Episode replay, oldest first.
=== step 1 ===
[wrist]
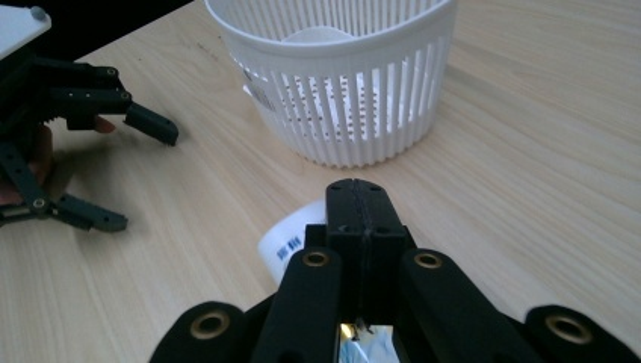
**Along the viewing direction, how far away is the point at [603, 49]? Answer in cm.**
26.1

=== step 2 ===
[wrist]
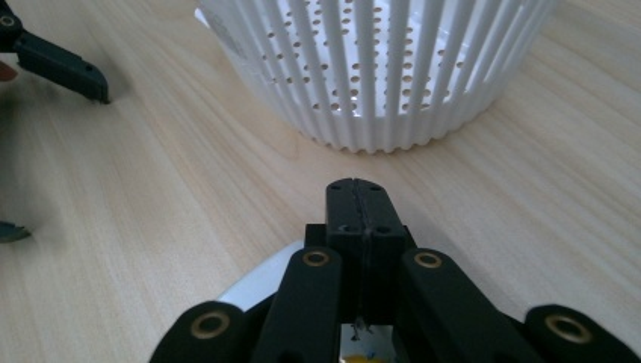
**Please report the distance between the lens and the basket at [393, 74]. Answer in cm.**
9.8

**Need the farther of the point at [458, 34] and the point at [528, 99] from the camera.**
point at [528, 99]

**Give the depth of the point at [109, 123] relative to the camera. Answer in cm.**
18.4

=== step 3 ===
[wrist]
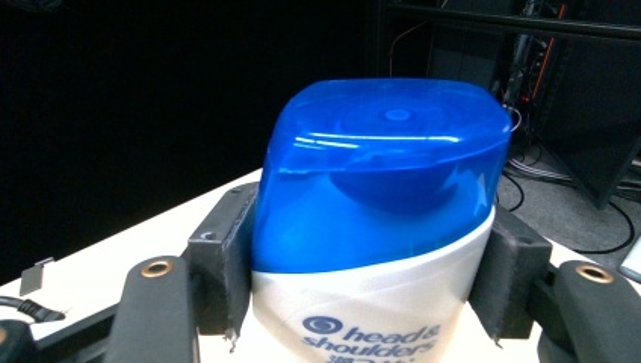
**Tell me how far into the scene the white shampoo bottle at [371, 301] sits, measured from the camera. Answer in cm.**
6.9

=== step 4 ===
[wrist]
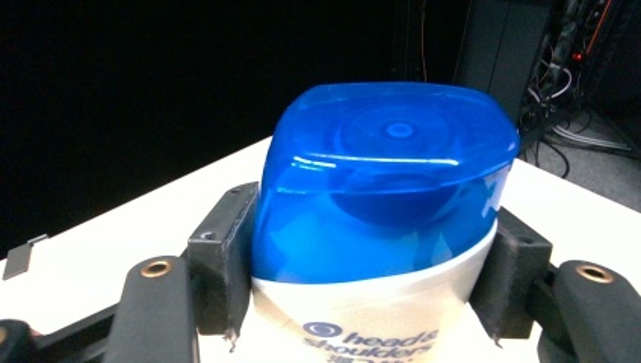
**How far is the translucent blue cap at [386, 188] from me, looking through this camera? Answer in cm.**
5.9

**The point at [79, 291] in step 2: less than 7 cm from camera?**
nope

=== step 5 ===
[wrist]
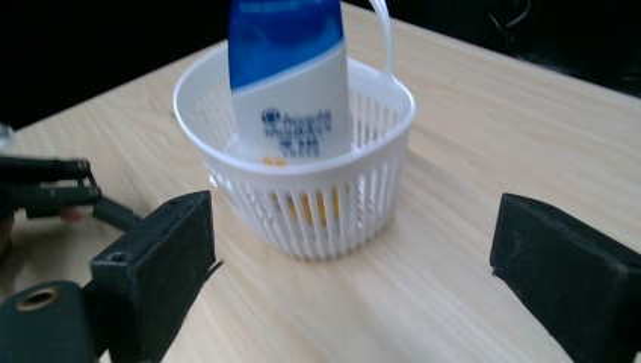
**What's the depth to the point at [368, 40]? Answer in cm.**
44.4

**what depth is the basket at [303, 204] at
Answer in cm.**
18.5

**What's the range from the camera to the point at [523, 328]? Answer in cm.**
19.5

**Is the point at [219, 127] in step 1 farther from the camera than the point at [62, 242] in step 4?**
nope

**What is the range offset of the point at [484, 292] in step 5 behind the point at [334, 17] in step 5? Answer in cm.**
5.5

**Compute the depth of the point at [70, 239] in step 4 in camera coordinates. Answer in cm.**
36.7

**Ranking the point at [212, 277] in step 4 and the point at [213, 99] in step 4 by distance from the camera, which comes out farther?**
point at [213, 99] in step 4

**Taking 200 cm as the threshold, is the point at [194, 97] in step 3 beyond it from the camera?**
nope

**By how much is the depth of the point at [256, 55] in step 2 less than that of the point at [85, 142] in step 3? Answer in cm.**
64.2

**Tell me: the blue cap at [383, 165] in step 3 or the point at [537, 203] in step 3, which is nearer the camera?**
blue cap at [383, 165] in step 3

